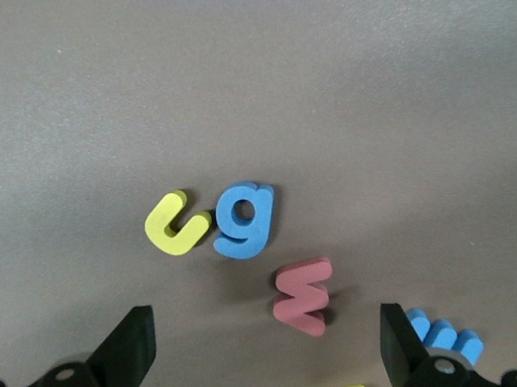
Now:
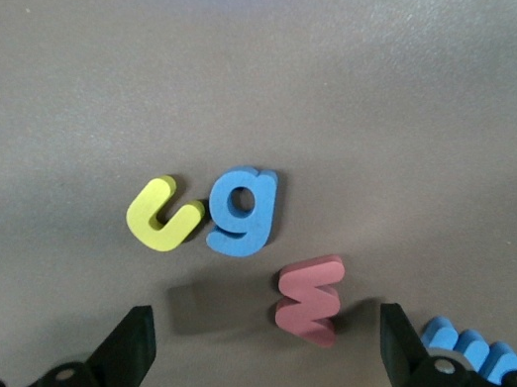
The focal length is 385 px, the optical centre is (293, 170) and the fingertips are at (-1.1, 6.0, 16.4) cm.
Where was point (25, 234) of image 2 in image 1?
[56, 241]
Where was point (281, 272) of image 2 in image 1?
[278, 271]
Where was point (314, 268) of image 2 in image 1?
[306, 268]
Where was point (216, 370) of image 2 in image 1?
[221, 358]
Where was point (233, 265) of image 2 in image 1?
[236, 266]
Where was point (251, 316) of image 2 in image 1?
[251, 310]
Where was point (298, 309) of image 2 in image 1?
[293, 303]
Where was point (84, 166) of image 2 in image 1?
[107, 183]
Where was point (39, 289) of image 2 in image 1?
[66, 288]
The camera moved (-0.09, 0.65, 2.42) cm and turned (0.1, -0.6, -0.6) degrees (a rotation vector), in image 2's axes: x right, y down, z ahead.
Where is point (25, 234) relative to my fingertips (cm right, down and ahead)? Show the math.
Same point in image 1: (56, 241)
Lens distortion: small
Corrected for the turn = (56, 241) rotated by (-0.1, 0.6, 0.6) degrees = (61, 239)
Parallax in x = 61 − 25 = 36 px
Pixels from centre = 61 − 293 = -232 px
Depth = (focal length × move right − pixels from centre × move ahead) ÷ parallax = (385 × (-0.09) − (-232) × 2.42) ÷ 36 = (-34.65 − (-561.44)) ÷ 36 = 526.79 ÷ 36 = 14.6 cm
Right of the camera = (x − centre x) × depth ÷ focal length = (25 − 293) × 14.6 ÷ 385 = -10.2 cm
Down from the camera = (y − centre y) × depth ÷ focal length = (234 − 170) × 14.6 ÷ 385 = 2.4 cm
Offset = (right, down, depth) − fingertips = (-10.2, 2.4, 14.6) − (-1.1, 6.0, 16.4) = (-9.1, -3.6, -1.8) cm
Between the fingers? no
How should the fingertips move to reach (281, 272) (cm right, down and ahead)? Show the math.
Same point in image 1: (278, 271)
Lens distortion: small
Corrected for the turn = (278, 271) rotated by (-0.1, 0.6, 0.6) degrees = (281, 272)
Parallax in x = 281 − 281 = 0 px, too small to triangulate
Estimated depth ≈ 15.0 cm
Right of the camera = (x − centre x) × depth ÷ focal length = (281 − 293) × 15.0 ÷ 385 = -0.5 cm
Down from the camera = (y − centre y) × depth ÷ focal length = (272 − 170) × 15.0 ÷ 385 = 4.0 cm
Offset = (right, down, depth) − fingertips = (-0.5, 4.0, 15.0) − (-1.1, 6.0, 16.4) = (0.6, -2.0, -1.4) cm
Between the fingers? no
